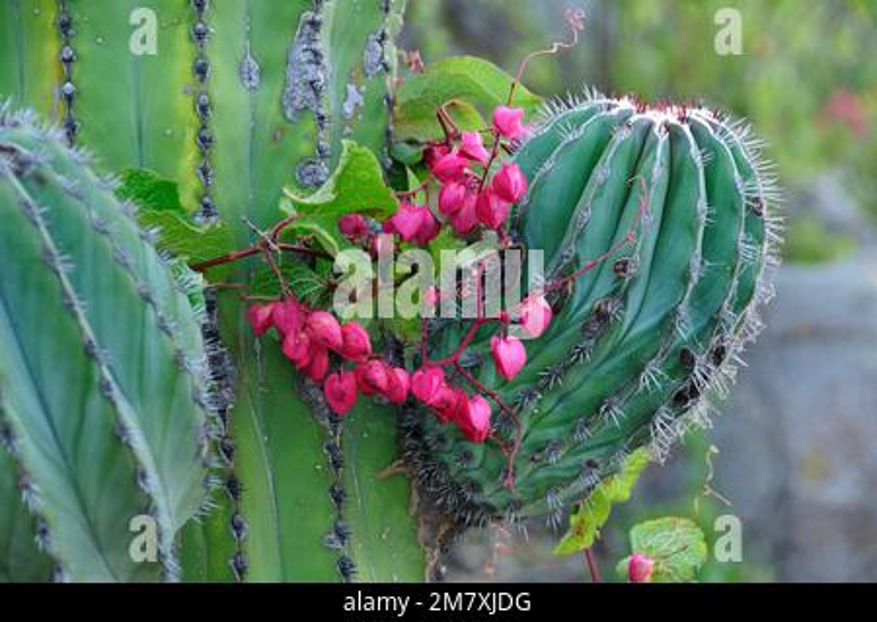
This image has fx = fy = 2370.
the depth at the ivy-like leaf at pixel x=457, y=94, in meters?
0.801 m
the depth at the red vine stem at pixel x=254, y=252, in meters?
0.749 m
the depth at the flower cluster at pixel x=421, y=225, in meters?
0.746 m
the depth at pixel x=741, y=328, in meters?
0.750 m
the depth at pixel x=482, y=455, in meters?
0.762 m
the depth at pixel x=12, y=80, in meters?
0.772 m
